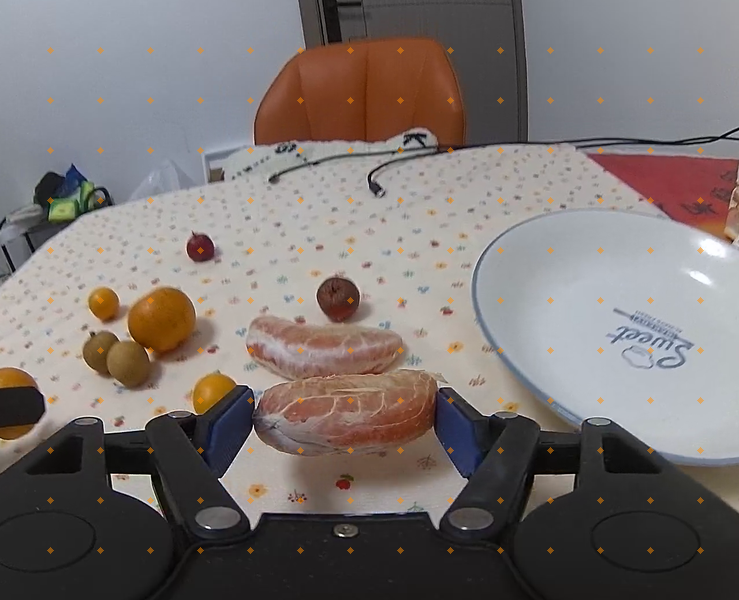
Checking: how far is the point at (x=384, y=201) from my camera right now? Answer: 413 mm
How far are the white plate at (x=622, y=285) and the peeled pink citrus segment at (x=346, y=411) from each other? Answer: 212 mm
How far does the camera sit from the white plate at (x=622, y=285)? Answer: 244 mm
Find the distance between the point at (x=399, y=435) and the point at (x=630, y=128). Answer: 1229 mm
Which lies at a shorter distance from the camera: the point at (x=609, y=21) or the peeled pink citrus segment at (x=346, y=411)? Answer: the peeled pink citrus segment at (x=346, y=411)
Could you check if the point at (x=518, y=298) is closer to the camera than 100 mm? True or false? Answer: false
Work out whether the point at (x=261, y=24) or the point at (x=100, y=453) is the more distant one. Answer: the point at (x=261, y=24)
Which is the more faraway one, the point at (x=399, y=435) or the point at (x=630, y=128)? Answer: the point at (x=630, y=128)
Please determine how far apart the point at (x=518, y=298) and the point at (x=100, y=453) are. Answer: 211 mm
